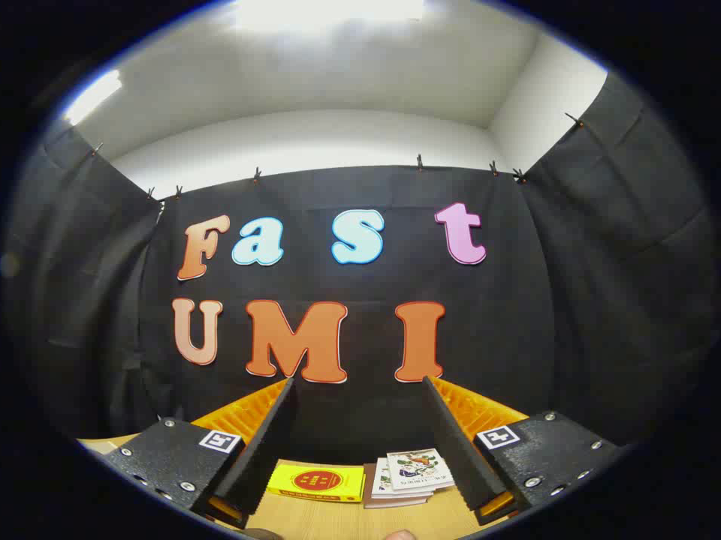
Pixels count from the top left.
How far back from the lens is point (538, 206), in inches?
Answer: The depth is 36.5 in.
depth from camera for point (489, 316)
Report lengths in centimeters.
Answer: Roughly 77.2 cm from the viewpoint.
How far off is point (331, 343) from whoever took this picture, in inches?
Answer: 30.0 in or so.
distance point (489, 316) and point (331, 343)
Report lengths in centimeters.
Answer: Roughly 55.6 cm in a straight line.
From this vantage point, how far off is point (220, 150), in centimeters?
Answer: Somewhere near 181.0 cm.
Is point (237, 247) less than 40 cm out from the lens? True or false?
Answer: false
